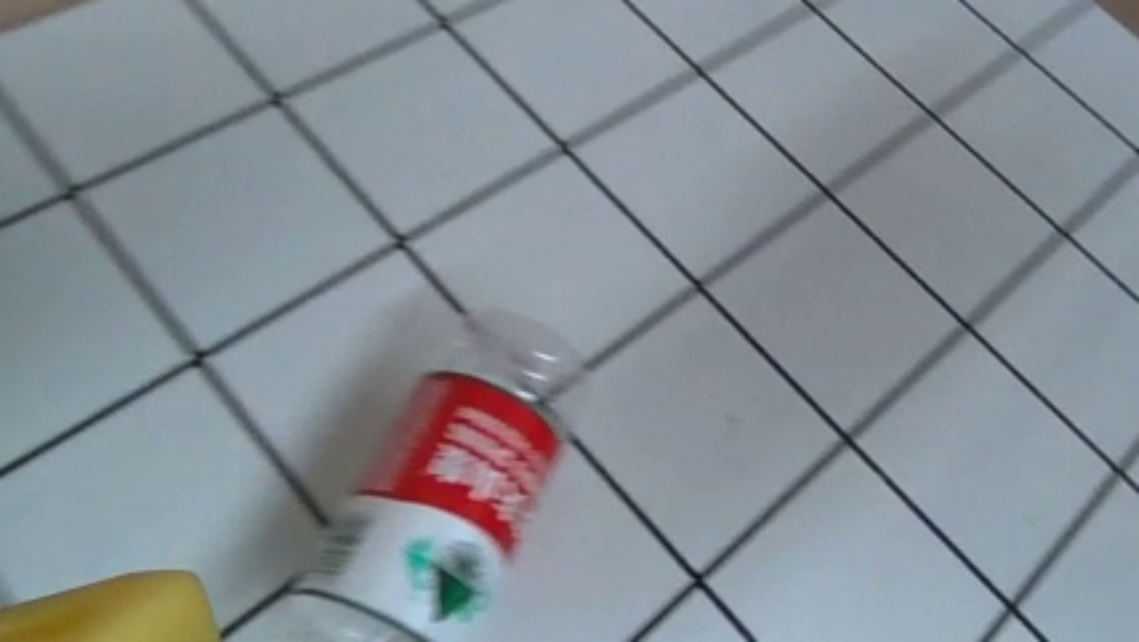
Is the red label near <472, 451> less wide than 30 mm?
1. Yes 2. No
2
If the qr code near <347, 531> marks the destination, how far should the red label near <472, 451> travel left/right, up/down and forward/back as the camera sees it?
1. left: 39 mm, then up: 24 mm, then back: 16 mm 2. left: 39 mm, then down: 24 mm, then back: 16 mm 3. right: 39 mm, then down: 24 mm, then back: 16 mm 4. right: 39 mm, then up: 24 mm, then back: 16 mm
2
